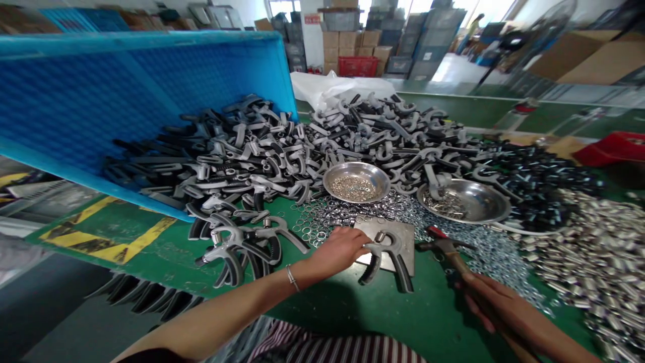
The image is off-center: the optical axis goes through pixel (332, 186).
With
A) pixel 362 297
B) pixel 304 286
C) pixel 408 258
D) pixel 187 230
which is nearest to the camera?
pixel 304 286

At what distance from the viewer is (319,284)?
328 millimetres

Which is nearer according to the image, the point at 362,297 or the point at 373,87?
the point at 362,297

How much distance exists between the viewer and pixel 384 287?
321 mm

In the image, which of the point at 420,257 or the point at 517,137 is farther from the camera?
the point at 517,137

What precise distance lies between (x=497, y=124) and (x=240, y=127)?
102.7 centimetres

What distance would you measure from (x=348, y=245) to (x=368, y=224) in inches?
5.10

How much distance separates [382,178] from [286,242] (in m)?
0.347

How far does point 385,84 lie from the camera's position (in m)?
0.843

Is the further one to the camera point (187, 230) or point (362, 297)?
point (187, 230)

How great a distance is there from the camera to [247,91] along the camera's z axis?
602 mm

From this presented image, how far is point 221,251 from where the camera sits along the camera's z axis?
31.5 cm

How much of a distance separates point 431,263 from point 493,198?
0.854ft

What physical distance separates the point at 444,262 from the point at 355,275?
0.677 ft

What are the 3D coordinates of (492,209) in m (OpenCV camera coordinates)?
(0.380, 0.071, 0.372)

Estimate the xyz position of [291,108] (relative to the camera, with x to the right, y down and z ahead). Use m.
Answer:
(-0.159, -0.409, 0.606)

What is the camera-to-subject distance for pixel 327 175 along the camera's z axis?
1.489 ft

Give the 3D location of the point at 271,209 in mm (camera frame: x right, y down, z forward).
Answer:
(-176, 86, 458)

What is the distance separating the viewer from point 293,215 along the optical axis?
44.4 centimetres

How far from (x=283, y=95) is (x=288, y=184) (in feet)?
1.438

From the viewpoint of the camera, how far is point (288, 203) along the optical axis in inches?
18.45

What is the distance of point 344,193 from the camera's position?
1.500 ft

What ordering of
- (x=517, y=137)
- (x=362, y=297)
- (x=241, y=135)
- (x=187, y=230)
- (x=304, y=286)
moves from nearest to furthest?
(x=304, y=286) → (x=362, y=297) → (x=187, y=230) → (x=241, y=135) → (x=517, y=137)
